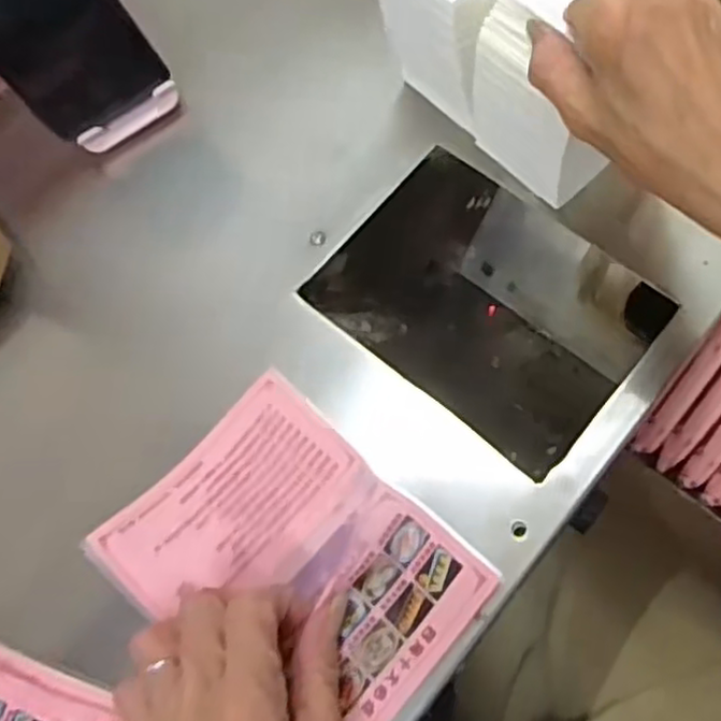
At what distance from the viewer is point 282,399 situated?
1.329 feet

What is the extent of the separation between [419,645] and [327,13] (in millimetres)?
429

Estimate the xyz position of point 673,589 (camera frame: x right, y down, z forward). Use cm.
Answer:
(21.9, 15.9, 50.4)

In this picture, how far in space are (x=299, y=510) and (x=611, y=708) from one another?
262 millimetres

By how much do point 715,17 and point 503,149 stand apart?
0.519ft

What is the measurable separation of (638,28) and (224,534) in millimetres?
302

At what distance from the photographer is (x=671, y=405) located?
440 millimetres

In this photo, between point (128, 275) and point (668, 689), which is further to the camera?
point (128, 275)

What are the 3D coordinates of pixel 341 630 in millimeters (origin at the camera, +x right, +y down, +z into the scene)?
(-6, 123, 363)

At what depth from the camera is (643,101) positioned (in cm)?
27.4

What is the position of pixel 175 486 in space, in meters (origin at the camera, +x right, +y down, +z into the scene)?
(-0.089, 0.062, 0.410)

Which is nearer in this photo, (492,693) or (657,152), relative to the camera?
(657,152)

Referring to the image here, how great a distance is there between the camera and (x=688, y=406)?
1.429 feet

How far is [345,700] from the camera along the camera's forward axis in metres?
0.354

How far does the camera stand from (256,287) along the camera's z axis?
23.12 inches

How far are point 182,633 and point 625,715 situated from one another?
30.2cm

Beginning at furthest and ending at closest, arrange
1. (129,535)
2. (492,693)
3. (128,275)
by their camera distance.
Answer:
(492,693), (128,275), (129,535)

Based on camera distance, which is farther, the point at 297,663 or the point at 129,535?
the point at 129,535

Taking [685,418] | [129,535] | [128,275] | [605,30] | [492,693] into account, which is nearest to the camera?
[605,30]

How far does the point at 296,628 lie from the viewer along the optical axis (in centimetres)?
35.5

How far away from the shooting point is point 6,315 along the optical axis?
1.607ft

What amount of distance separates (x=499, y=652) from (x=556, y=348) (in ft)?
0.888

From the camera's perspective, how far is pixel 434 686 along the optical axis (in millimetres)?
350
